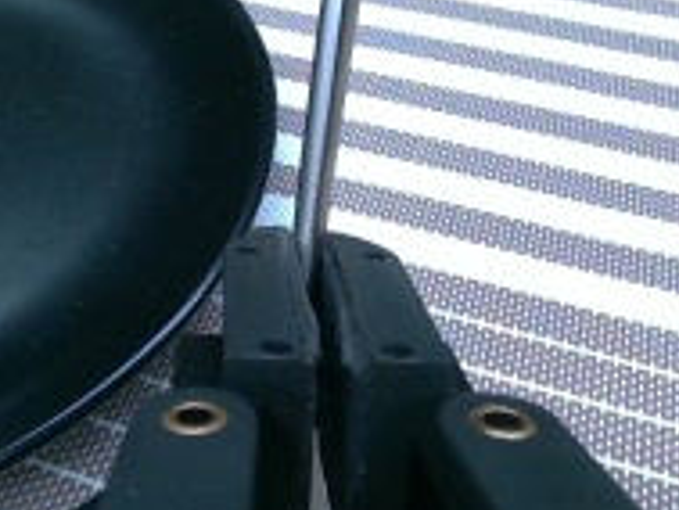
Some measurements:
**What's the z-distance of pixel (619, 439) from the camera? Round it.**
Depth: 17 centimetres.

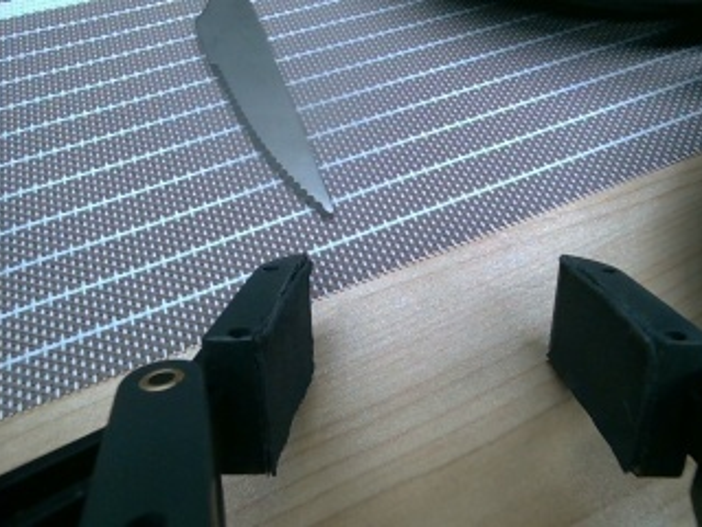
**What's the z-distance of the knife at (259, 99) from the camera? Round it.**
Depth: 15 centimetres.

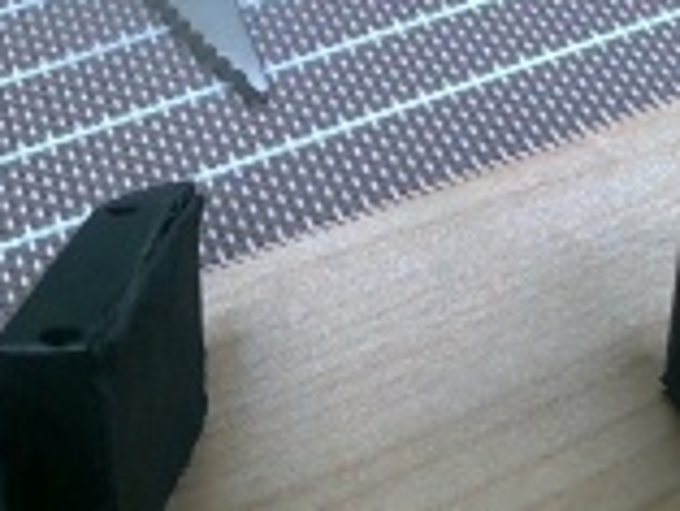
**What's the z-distance of pixel (283, 387) from the camera? Round it.**
Depth: 11 centimetres.

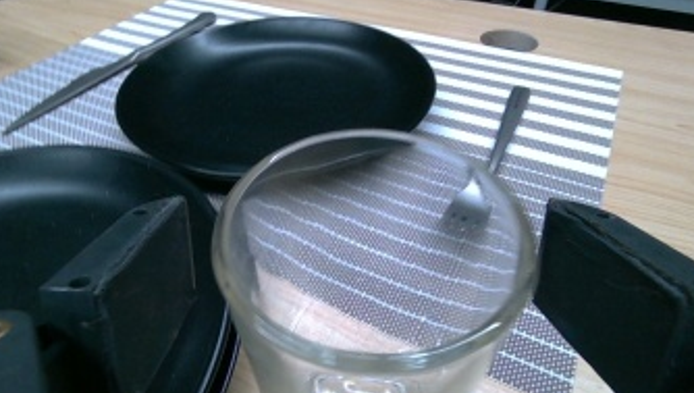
**What's the z-distance of pixel (36, 109) from the camera? Round it.**
Depth: 33 centimetres.

